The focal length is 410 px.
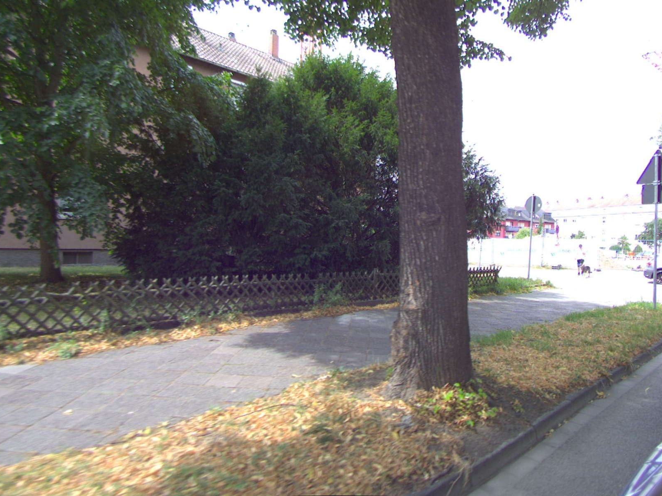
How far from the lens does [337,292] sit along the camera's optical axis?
795 cm

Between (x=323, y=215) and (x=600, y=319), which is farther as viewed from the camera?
(x=323, y=215)

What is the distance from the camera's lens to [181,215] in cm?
971

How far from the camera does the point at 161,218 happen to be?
9377mm

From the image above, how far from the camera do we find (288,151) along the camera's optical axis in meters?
8.74

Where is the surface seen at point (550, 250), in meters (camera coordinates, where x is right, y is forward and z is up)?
(15.22, 28.22, -0.13)

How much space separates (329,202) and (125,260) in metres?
4.90

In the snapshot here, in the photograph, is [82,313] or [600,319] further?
[600,319]

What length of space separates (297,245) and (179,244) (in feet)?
8.09

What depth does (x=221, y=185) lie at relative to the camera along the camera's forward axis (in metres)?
7.92

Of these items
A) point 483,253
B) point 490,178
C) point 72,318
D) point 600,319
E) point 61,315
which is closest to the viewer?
point 61,315

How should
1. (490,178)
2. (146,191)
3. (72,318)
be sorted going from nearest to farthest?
(72,318) < (146,191) < (490,178)

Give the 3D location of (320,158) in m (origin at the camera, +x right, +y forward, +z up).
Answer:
(-0.26, 10.12, 2.14)

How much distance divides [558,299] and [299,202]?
6.93 meters

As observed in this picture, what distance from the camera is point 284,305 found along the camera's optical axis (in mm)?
7092

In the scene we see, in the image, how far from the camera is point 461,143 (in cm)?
329

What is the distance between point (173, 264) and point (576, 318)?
25.8 ft

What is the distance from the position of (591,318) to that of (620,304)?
103 inches

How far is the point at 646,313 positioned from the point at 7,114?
12224 mm

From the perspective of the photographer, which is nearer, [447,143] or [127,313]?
[447,143]

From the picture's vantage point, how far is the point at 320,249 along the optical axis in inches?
348

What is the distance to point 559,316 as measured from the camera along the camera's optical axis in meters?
7.46

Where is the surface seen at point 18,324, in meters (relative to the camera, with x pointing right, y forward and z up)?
(-3.87, 5.20, -0.91)
